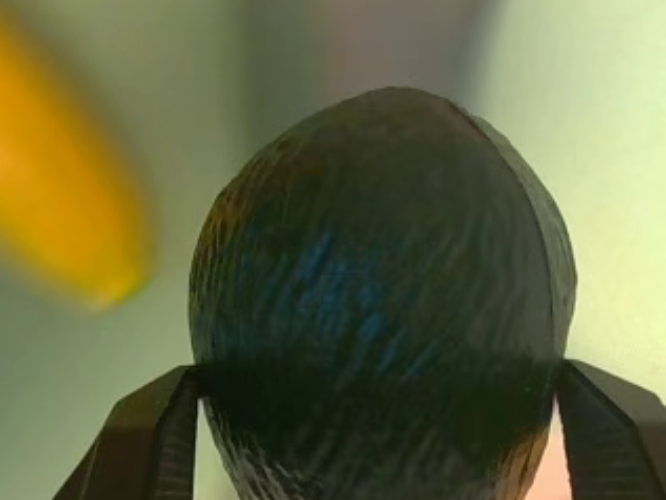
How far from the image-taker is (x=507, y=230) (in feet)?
0.396

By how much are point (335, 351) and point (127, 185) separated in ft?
0.346

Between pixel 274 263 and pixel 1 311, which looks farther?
pixel 1 311

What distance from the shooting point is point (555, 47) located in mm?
215

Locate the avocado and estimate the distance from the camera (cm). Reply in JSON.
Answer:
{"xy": [381, 353], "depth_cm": 11.3}

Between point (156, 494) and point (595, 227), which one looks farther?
point (595, 227)

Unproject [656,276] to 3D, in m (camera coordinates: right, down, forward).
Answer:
(0.085, 0.007, 0.220)

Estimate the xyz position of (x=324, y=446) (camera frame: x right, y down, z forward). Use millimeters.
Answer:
(-1, 28, 118)

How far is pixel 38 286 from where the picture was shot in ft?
0.638

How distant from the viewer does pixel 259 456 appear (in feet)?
0.411

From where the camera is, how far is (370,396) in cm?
11.4

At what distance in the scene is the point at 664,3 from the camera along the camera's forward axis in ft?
0.716

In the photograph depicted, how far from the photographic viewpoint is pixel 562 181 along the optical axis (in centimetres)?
21.5

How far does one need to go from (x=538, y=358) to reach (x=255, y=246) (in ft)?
0.148

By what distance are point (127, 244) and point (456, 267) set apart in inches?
4.22

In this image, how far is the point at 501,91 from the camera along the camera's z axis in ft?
0.705

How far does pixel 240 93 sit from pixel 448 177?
10.0 centimetres

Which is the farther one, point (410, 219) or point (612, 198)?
point (612, 198)
